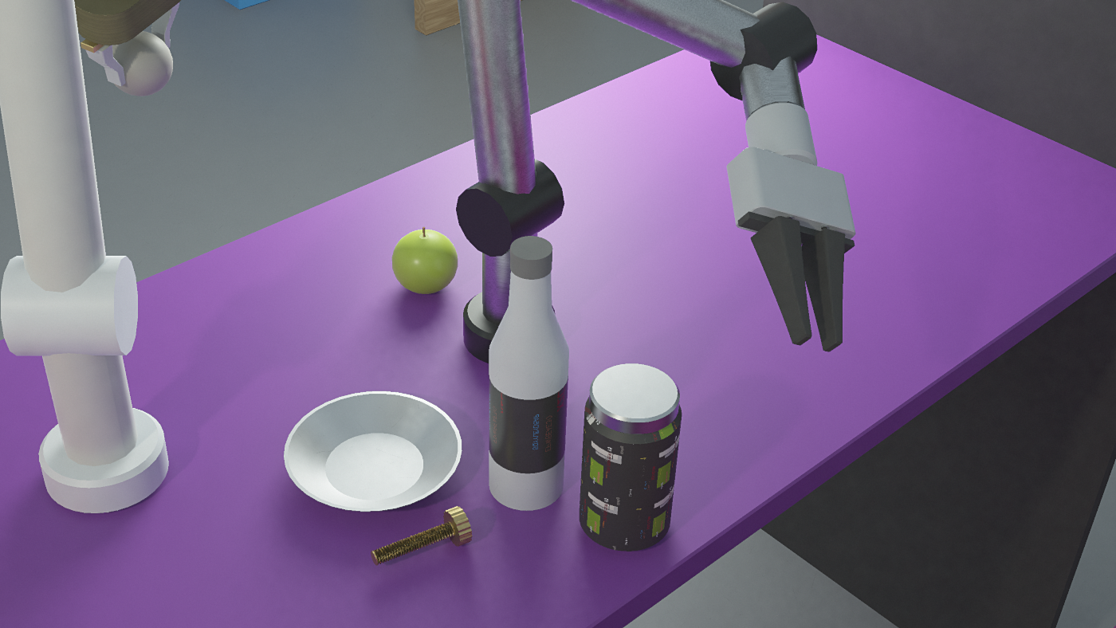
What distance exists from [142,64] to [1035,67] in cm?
96.4

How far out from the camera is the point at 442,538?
1.099 metres

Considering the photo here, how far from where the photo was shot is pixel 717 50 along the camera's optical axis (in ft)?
3.845

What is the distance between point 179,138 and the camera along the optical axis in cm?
324.2

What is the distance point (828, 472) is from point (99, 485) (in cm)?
58.7

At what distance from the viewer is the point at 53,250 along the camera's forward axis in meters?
1.012

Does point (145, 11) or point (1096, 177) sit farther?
point (1096, 177)

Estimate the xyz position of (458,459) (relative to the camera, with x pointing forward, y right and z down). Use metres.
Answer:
(1.155, -0.079, 0.116)

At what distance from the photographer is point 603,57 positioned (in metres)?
3.612

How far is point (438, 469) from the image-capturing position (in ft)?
3.807

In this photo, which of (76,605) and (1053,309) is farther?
(1053,309)

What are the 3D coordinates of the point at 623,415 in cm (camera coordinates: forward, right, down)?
(103.1, 4.7, 7.2)

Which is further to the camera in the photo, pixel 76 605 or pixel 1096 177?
pixel 1096 177

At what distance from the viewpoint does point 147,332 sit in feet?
4.295

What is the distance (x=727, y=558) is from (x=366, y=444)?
1192 mm

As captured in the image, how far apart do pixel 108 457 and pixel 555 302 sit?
440 millimetres

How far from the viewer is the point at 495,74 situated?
1.138m
